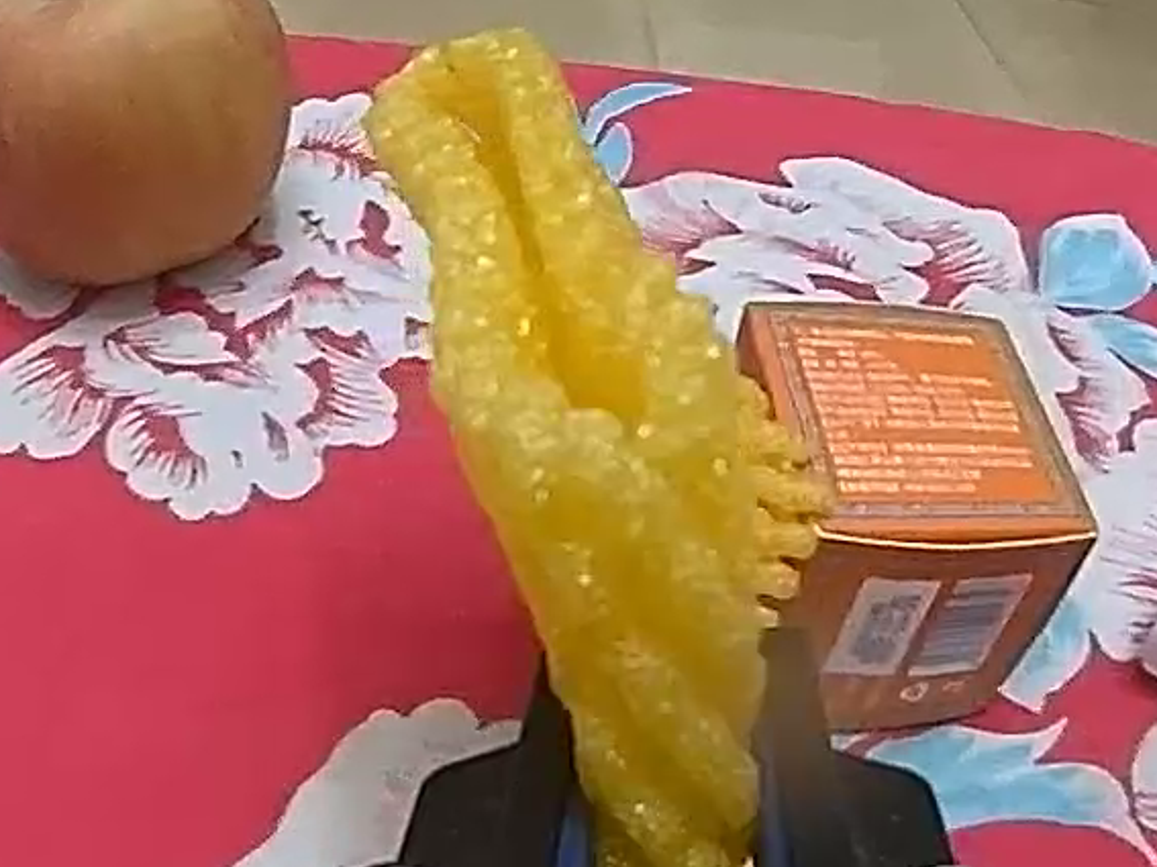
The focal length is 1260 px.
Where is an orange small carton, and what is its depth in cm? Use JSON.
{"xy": [964, 531], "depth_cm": 16.4}
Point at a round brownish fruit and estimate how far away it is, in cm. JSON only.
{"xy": [113, 88], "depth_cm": 19.5}
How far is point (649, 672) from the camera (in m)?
0.091
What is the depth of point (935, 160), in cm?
32.5
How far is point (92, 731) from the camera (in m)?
0.160
